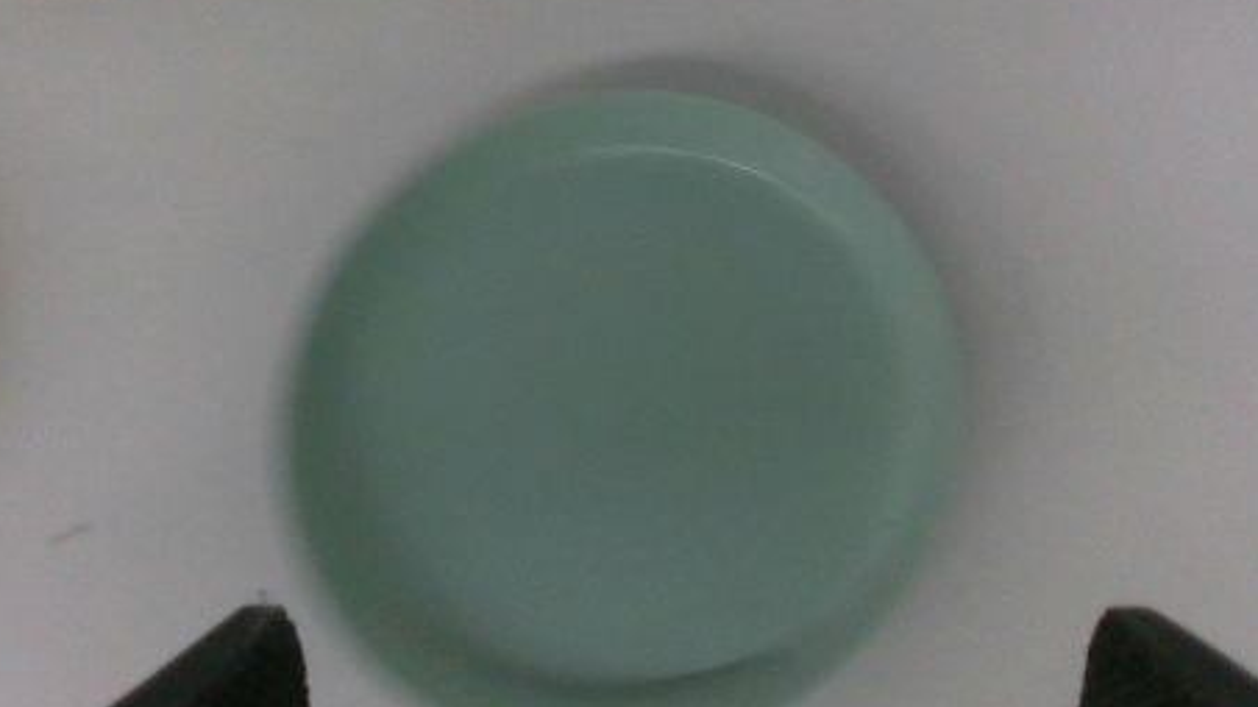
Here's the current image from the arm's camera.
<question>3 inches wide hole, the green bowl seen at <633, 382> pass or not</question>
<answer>No</answer>
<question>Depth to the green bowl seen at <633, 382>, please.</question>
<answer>14.4 inches</answer>
